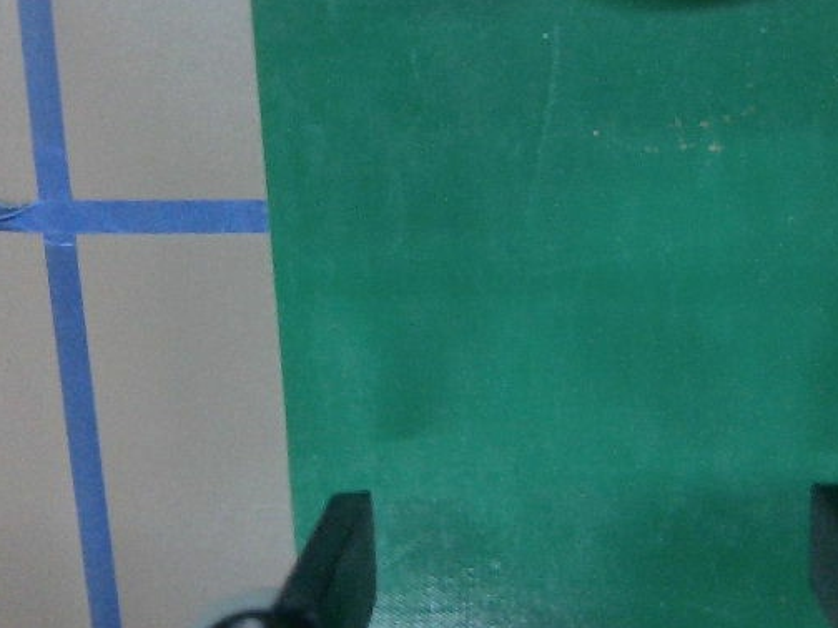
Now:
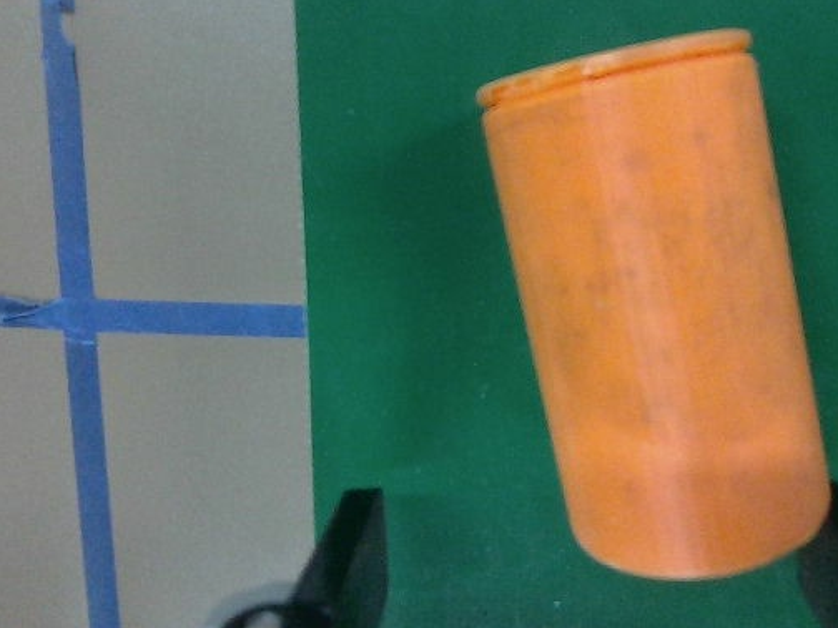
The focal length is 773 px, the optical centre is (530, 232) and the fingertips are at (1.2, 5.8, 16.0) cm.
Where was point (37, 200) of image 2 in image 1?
[10, 101]
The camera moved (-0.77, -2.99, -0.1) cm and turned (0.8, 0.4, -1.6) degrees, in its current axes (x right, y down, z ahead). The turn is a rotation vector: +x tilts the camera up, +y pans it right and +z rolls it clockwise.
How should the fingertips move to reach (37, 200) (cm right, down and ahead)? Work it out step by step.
Match in image 1: (10, 101)
Lens distortion: small
With the camera's turn undone = (10, 101) rotated by (-0.8, -0.4, 1.6) degrees = (7, 97)
Parallax in y = 97 - 200 = -103 px
Pixels from centre = 97 - 232 = -135 px
Depth = (focal length · move down - pixels from centre · move ahead) / parallax = (773 · (-2.99) - (-135) · (-0.1)) / (-103) = (-2311.27 - 13.5) / (-103) = -2324.77 / (-103) = 22.6 cm
Right of the camera = (x - centre x) · depth / focal length = (37 - 530) · 22.6 / 773 = -14.4 cm
Down from the camera = (y - centre y) · depth / focal length = (200 - 232) · 22.6 / 773 = -0.9 cm
Offset = (right, down, depth) - fingertips = (-14.4, -0.9, 22.6) - (1.2, 5.8, 16.0) = (-15.6, -6.7, 6.6) cm
Between the fingers? no
